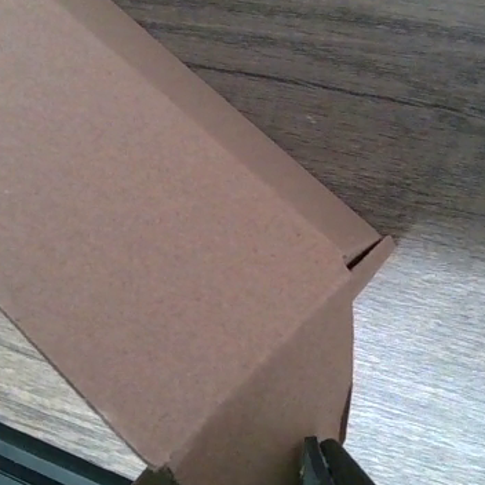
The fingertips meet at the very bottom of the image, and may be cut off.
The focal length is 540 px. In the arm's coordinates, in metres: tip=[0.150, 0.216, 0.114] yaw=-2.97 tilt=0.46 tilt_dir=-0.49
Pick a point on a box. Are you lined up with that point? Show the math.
Box: at (178, 266)
Spot straight below the gripper: (359, 331)
Gap right in the image ≈ -0.015 m
Gap up in the image ≈ 0.035 m
Image right, in the arm's axes = (cos(yaw), sin(yaw)) = (cos(-2.97), sin(-2.97)) = (-0.985, -0.171)
Image up, in the arm's axes = (-sin(yaw), cos(yaw)) = (0.171, -0.985)
Move = gap right * image right + gap up * image up = -0.015 * (-0.985, -0.171) + 0.035 * (0.171, -0.985) = (0.021, -0.032) m
Goal = tip + move = (0.150, 0.216) + (0.021, -0.032) = (0.171, 0.184) m
Distance to move = sqrt(0.021^2 + (-0.032)^2) = 0.038 m
Lined up (within 0.02 m)? 0.038 >= 0.02, so no
